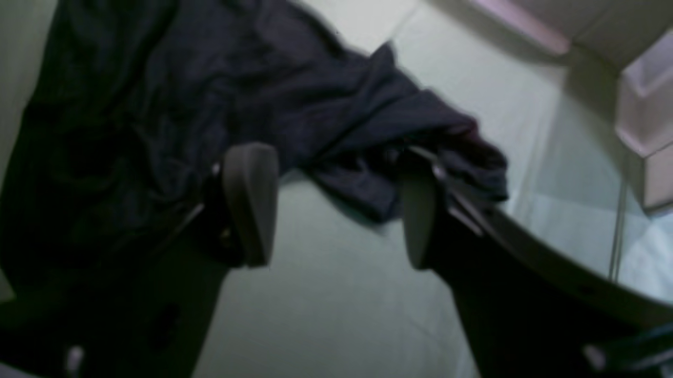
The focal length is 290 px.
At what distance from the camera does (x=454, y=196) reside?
3.17 inches

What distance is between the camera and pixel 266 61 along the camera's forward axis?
0.318 metres

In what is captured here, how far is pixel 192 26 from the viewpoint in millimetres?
312

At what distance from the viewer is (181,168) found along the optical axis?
0.812ft

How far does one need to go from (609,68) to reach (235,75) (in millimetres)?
635

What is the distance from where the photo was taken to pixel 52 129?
0.763 feet

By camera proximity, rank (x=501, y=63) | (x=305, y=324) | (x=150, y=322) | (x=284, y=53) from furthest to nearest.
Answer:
(x=501, y=63) → (x=284, y=53) → (x=305, y=324) → (x=150, y=322)

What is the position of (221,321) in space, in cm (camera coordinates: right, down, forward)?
(-9.1, 10.4, 22.6)

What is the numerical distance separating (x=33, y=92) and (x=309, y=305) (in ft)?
0.994

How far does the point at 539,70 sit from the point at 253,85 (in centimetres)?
44.2

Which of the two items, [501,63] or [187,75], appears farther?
[501,63]

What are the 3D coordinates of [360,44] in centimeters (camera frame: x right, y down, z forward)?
(3.0, -18.9, 37.6)

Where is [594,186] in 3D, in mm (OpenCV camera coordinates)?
(349, -4, 387)

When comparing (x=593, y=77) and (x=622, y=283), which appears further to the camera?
(x=593, y=77)

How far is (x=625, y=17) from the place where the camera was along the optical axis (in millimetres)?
446

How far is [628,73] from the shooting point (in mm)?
519

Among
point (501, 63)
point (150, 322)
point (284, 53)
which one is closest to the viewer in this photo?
point (150, 322)

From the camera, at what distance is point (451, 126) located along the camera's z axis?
0.328 meters

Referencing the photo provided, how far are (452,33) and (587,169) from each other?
0.891 feet

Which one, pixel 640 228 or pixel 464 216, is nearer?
pixel 464 216

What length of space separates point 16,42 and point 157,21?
0.122 meters

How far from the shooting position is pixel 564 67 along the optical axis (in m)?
0.474

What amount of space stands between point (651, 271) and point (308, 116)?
18.21 inches
